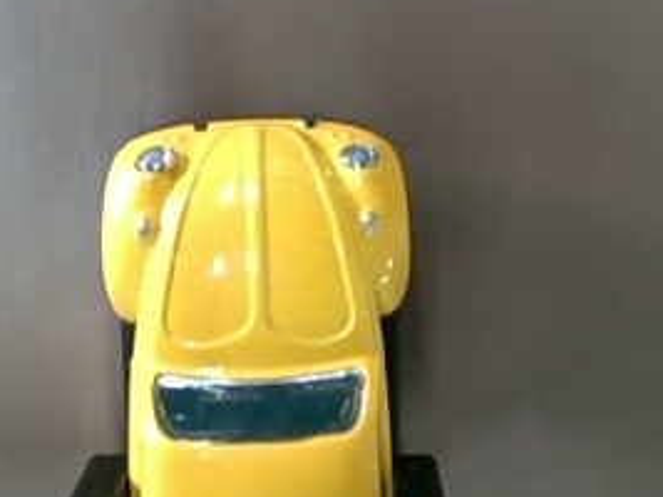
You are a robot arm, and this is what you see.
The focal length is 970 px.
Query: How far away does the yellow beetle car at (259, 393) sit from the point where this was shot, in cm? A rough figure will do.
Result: Roughly 14 cm.
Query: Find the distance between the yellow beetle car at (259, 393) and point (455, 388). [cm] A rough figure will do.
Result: ~5 cm
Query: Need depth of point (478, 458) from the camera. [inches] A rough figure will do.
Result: Maybe 7 in.
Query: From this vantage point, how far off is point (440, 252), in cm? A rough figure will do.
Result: It's 17 cm away.
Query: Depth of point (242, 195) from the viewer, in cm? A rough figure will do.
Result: The camera is 14 cm from point (242, 195).
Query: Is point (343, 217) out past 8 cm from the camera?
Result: Yes
